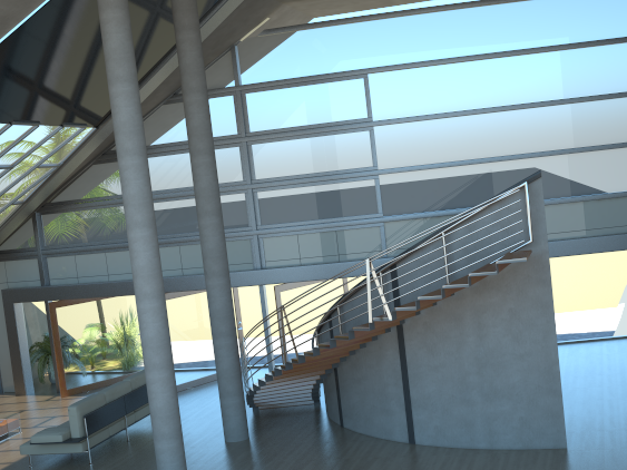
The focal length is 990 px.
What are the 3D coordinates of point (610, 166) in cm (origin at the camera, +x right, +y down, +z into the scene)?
(540, -124, 1777)

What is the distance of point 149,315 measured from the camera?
41.8 ft

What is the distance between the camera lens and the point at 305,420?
15.9m

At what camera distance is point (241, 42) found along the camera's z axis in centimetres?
1875

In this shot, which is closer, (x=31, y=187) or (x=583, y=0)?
(x=583, y=0)

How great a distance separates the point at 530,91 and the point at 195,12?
21.2 feet

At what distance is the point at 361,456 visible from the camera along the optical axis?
13.5 m

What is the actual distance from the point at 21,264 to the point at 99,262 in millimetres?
2040

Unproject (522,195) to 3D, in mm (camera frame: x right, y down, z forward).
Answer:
(2689, -507, 12597)

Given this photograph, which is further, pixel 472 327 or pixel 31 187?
pixel 31 187

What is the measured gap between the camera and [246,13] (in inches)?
695

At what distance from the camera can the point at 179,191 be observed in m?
19.4

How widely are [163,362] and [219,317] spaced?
2.29 metres

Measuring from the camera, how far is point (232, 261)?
754 inches

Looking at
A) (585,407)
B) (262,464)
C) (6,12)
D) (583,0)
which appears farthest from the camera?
(583,0)

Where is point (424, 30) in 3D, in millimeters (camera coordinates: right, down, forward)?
(2032, -3719, 18008)

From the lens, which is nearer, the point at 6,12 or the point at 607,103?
the point at 6,12

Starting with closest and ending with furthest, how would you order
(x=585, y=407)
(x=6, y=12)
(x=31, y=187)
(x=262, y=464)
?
(x=6, y=12) → (x=262, y=464) → (x=585, y=407) → (x=31, y=187)

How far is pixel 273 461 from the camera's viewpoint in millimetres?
13747

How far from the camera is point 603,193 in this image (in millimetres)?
17799

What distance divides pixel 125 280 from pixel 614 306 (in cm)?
1180

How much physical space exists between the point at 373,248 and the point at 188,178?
3888 mm

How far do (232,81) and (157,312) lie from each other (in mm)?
7251
